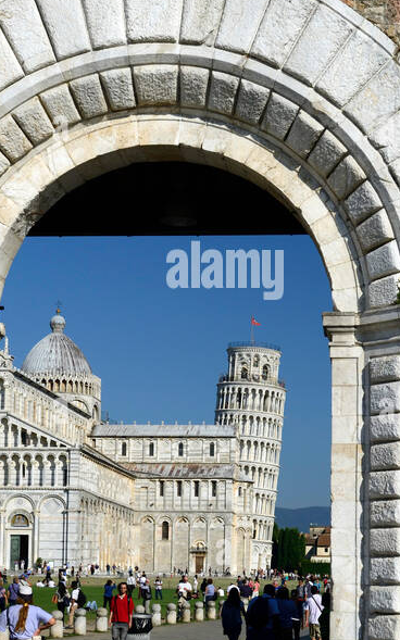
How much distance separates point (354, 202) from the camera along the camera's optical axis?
1053cm

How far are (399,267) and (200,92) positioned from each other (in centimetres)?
206

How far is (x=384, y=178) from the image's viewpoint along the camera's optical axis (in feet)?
34.0

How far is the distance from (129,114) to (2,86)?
100 cm

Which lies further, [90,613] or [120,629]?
[90,613]

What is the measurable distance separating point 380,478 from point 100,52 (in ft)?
12.6

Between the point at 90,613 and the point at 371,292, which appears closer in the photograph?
the point at 371,292

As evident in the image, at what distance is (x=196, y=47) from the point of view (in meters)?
10.7

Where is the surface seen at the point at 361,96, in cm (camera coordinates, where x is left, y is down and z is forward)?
(-119, -165, 1043)

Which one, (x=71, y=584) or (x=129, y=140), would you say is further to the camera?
(x=71, y=584)

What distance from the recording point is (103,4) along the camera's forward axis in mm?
10751

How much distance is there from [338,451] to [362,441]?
0.19 m

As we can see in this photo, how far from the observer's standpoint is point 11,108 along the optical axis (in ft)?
35.5

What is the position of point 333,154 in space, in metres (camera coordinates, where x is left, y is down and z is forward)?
(-0.99, -1.23, 10.54)

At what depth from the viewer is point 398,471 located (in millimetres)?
10007

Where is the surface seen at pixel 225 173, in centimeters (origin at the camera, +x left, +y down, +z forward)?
(-25, -145, 1394)

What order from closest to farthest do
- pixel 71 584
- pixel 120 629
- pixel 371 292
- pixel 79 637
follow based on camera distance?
pixel 371 292 → pixel 120 629 → pixel 79 637 → pixel 71 584

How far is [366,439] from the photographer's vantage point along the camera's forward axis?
10339 mm

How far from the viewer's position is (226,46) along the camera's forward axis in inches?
419

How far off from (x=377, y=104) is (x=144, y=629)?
64.6 feet

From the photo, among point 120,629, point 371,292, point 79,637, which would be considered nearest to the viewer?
point 371,292

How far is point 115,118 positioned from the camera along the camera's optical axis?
11015 millimetres

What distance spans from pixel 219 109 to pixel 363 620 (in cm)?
398
